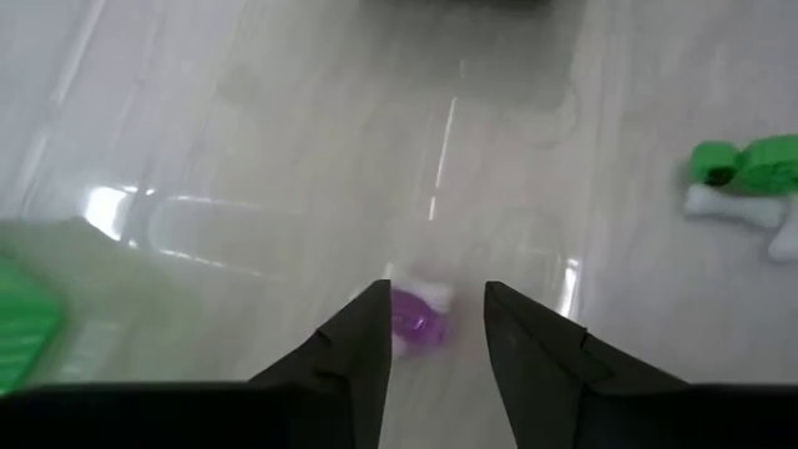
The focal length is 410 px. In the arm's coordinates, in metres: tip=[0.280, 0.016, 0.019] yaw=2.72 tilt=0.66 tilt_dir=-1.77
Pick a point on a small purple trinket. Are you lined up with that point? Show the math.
Small purple trinket: pixel (423, 323)
Going straight down, the gripper lands at: (446, 307)
Offset right in the picture ≈ -0.007 m
Offset up in the picture ≈ -0.006 m
Picture right, in the arm's axes = (cos(yaw), sin(yaw)) = (cos(2.72), sin(2.72)) = (-0.912, 0.409)
Picture up, in the arm's axes = (-sin(yaw), cos(yaw)) = (-0.409, -0.912)
Move = offset right × picture right + offset up × picture up = -0.007 × (-0.912, 0.409) + (-0.006) × (-0.409, -0.912) = (0.009, 0.003) m
New position = tip + move = (0.280, 0.016) + (0.009, 0.003) = (0.289, 0.019) m
Length of the move = √(0.009² + 0.003²) = 0.009 m
Lined up (within 0.02 m)? 0.009 < 0.02, so yes
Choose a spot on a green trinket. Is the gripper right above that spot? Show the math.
Green trinket: pixel (747, 165)
Going straight down, the gripper lands at: (446, 307)
Offset right in the picture ≈ 0.089 m
Offset up in the picture ≈ 0.037 m
Picture right, in the arm's axes = (cos(yaw), sin(yaw)) = (cos(2.72), sin(2.72)) = (-0.912, 0.409)
Picture up, in the arm's axes = (-sin(yaw), cos(yaw)) = (-0.409, -0.912)
Move = offset right × picture right + offset up × picture up = 0.089 × (-0.912, 0.409) + 0.037 × (-0.409, -0.912) = (-0.096, 0.003) m
New position = tip + move = (0.280, 0.016) + (-0.096, 0.003) = (0.184, 0.019) m
Length of the move = √((-0.096)² + 0.003²) = 0.096 m
Lined up (within 0.02 m)? 0.096 ≥ 0.02, so no
